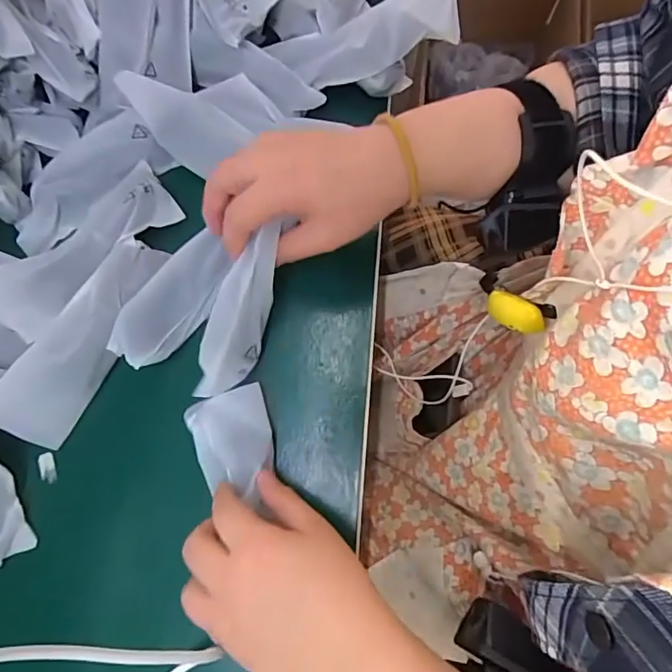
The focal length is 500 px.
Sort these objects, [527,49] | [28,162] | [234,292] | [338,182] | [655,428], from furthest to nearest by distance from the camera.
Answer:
[527,49] → [28,162] → [234,292] → [338,182] → [655,428]

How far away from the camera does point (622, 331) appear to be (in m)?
0.22

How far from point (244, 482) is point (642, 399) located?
21.9cm

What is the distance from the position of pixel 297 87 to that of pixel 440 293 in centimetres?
21.8

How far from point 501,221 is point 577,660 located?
22.9 centimetres

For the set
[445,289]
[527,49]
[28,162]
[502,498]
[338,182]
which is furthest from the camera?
[527,49]

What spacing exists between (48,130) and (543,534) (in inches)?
17.77

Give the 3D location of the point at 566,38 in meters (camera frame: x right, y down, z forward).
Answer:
(0.460, -0.593, 0.989)

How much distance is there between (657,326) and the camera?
20.1cm

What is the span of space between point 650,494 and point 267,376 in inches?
8.97

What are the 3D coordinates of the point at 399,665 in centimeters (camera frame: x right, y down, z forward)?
(2.9, 15.2, 22.8)

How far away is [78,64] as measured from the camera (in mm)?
359

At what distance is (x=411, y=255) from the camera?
49.2cm

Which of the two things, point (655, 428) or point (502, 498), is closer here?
point (655, 428)

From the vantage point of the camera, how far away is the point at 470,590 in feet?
1.18

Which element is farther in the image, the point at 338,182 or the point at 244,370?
the point at 244,370

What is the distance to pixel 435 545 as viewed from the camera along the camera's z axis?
400mm

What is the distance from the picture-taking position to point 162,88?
1.180 feet

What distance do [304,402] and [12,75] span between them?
0.31 metres

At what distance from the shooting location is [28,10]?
34.6cm

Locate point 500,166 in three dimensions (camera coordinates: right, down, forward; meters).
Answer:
(0.099, -0.102, 0.300)

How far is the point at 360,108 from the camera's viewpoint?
0.40 metres

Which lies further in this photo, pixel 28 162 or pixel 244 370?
pixel 28 162
